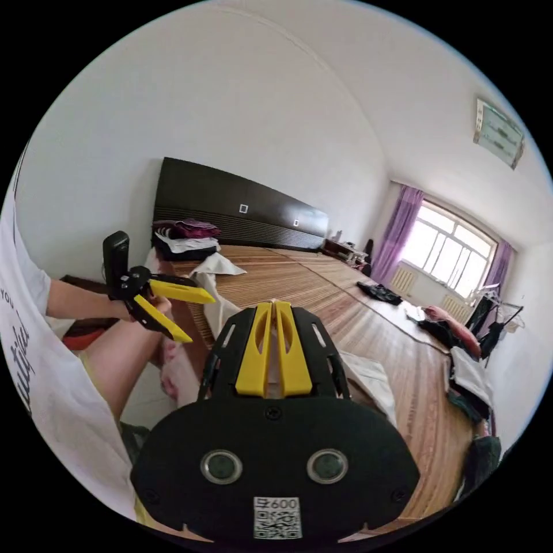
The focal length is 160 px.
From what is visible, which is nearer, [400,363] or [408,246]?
[400,363]

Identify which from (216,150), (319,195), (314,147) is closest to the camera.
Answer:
(216,150)

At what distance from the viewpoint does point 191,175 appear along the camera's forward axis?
1142 millimetres

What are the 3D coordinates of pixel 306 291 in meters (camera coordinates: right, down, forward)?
(0.211, 0.052, 1.093)

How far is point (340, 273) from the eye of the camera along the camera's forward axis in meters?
1.796

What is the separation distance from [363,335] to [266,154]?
1945 millimetres

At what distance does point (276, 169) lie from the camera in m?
1.664

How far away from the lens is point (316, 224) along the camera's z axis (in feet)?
8.186

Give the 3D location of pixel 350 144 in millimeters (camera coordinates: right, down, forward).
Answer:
(1331, -2445, 2071)

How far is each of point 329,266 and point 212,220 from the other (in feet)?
4.726

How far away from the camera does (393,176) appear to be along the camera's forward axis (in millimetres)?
3500

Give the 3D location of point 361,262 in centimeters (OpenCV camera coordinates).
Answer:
(189.0, -46.0, 326.9)

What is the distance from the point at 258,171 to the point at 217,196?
22.56 inches

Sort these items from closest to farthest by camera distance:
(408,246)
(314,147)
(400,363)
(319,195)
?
(400,363)
(314,147)
(319,195)
(408,246)

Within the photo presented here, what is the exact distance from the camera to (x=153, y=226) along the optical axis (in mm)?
1002

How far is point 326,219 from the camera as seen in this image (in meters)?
2.609

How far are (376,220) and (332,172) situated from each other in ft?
9.752

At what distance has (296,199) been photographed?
6.591 feet

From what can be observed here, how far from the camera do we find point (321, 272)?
157.8 cm

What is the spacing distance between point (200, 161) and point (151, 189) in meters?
0.509

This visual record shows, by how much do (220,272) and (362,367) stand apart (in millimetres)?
864

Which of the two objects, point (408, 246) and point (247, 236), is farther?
point (408, 246)

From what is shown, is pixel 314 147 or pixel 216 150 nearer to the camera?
pixel 216 150
